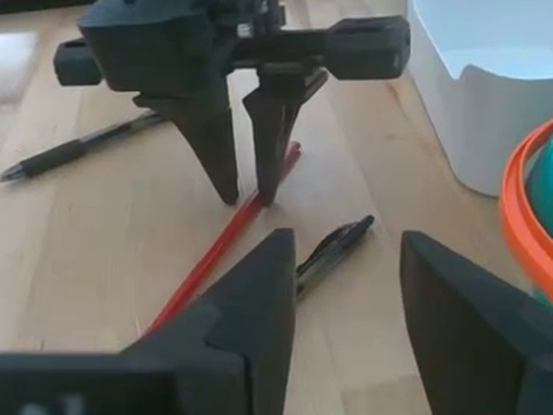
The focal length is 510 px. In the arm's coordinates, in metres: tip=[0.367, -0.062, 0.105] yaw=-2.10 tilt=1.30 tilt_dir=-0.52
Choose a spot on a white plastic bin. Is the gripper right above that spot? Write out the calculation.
White plastic bin: at (547, 36)
Where the gripper would land: below the image
Offset right in the image: about 0.185 m
Offset up in the image: about 0.312 m
Image right, in the arm's axes = (cos(yaw), sin(yaw)) = (cos(-2.10), sin(-2.10)) = (-0.505, -0.863)
Image up, in the arm's axes = (-sin(yaw), cos(yaw)) = (0.863, -0.505)
Move = offset right * image right + offset up * image up = 0.185 * (-0.505, -0.863) + 0.312 * (0.863, -0.505) = (0.176, -0.317) m
New position = tip + move = (0.367, -0.062) + (0.176, -0.317) = (0.543, -0.379) m
Distance to move = sqrt(0.176^2 + (-0.317)^2) = 0.363 m
Lined up (within 0.02 m)? 0.363 >= 0.02, so no
